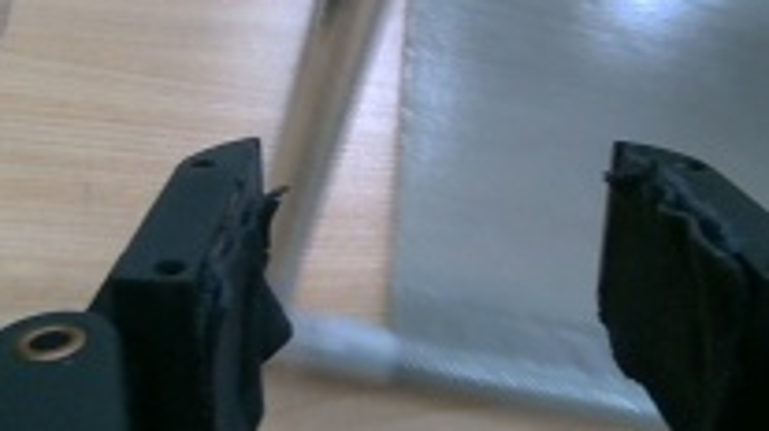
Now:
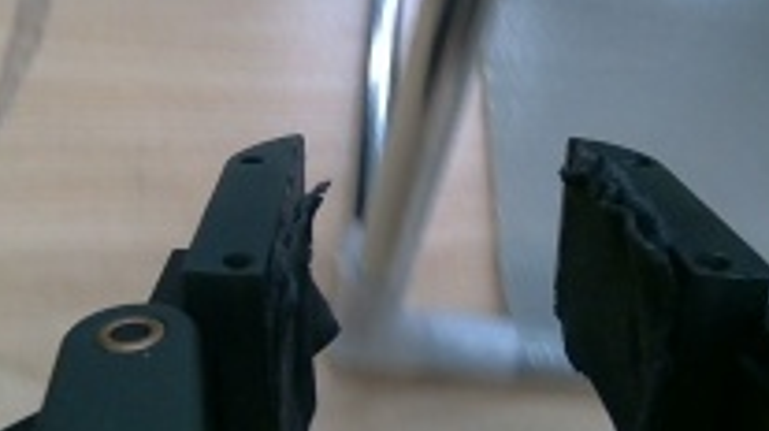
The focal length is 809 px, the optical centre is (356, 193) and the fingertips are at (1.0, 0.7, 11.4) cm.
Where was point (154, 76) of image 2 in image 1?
[106, 96]
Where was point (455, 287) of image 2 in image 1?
[358, 304]
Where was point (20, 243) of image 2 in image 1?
out of view
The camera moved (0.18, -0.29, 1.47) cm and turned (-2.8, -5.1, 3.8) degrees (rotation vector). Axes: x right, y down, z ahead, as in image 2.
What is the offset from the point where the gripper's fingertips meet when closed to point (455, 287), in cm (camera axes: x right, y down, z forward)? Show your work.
Same point in image 1: (358, 304)
Lens distortion: too large to triangulate
Estimated depth ~ 17.5 cm
Right of the camera = (x - centre x) * depth / focal length = (455 - 356) * 17.5 / 809 = 2.1 cm
Down from the camera = (y - centre y) * depth / focal length = (287 - 193) * 17.5 / 809 = 2.0 cm
From the fingertips = (right, down, depth) - fingertips = (2.1, 2.0, 17.5) - (1.0, 0.7, 11.4) = (1.1, 1.3, 6.1) cm
Between the fingers? no
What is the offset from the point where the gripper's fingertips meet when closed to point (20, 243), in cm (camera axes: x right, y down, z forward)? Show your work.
Same point in image 1: out of view, so can't triangulate
Estimated depth ~ 17.0 cm
Right of the camera = (x - centre x) * depth / focal length = (20 - 356) * 17.0 / 809 = -7.1 cm
Down from the camera = (y - centre y) * depth / focal length = (243 - 193) * 17.0 / 809 = 1.1 cm
From the fingertips = (right, down, depth) - fingertips = (-7.1, 1.1, 17.0) - (1.0, 0.7, 11.4) = (-8.1, 0.4, 5.6) cm
Between the fingers? no
